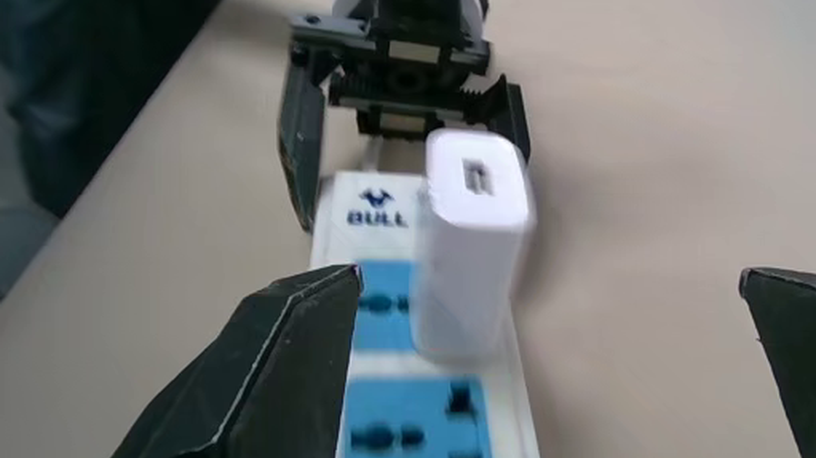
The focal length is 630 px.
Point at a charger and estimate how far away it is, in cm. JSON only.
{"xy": [468, 244], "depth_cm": 14.5}
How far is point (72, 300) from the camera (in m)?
0.19
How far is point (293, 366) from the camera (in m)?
0.07
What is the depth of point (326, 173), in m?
0.27
